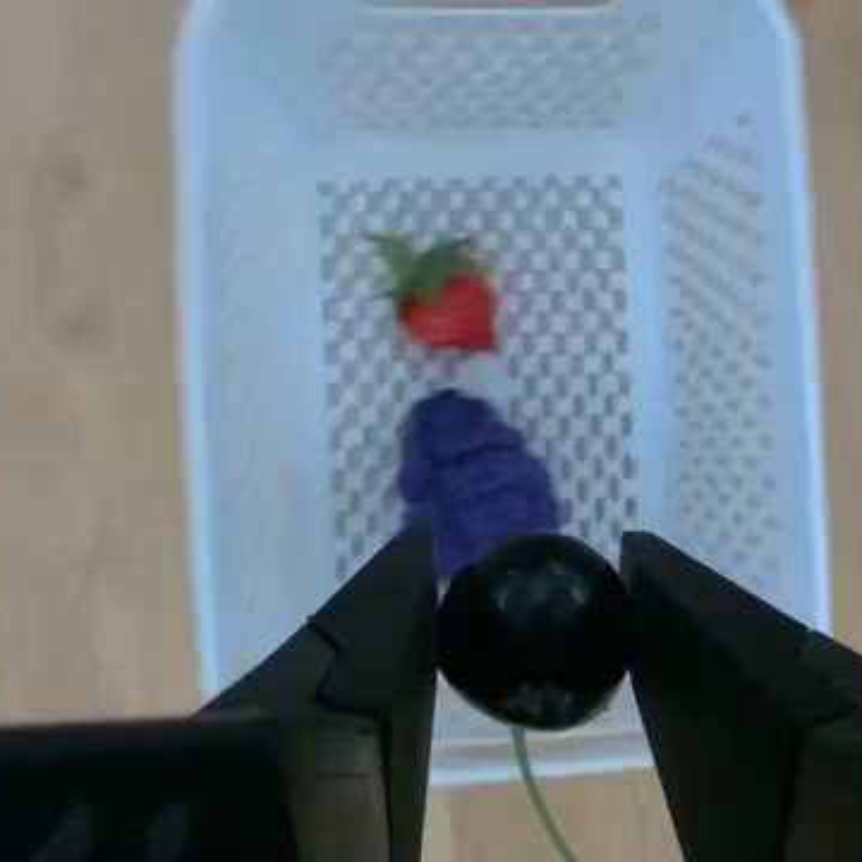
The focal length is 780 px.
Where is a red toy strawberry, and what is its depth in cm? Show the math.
Position in the image: (446, 300)
Endpoints: (391, 293), (492, 293)
Size in the image = 492 - 391 = 101 px
Actual size ≈ 3.2 cm
Distance = focal length × actual size / size in the image = 780 × 3.2 / 101 = 24.7 cm
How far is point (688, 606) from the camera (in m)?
0.082
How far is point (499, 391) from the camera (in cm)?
26.7
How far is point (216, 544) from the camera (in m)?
0.178
